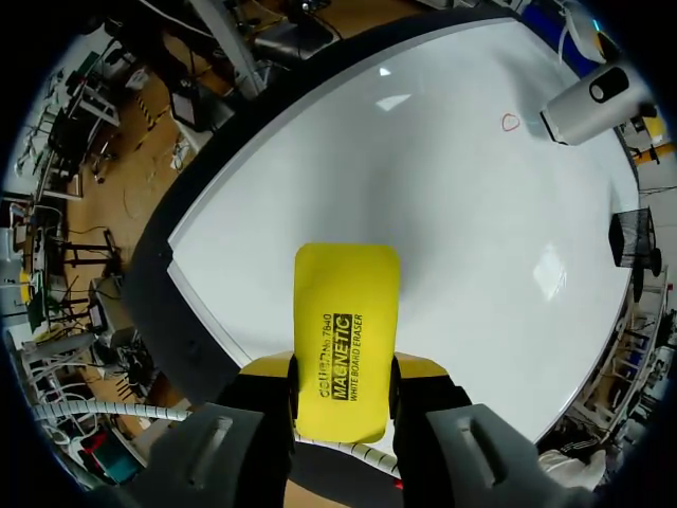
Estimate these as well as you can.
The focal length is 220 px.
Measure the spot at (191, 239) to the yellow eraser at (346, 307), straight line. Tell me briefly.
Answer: Estimated: 18.1 cm.
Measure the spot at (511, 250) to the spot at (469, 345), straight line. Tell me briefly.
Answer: Estimated: 9.8 cm.
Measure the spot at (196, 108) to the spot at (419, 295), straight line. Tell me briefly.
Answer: Estimated: 91.3 cm.
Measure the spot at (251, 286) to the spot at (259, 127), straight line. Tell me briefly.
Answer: Estimated: 15.3 cm.
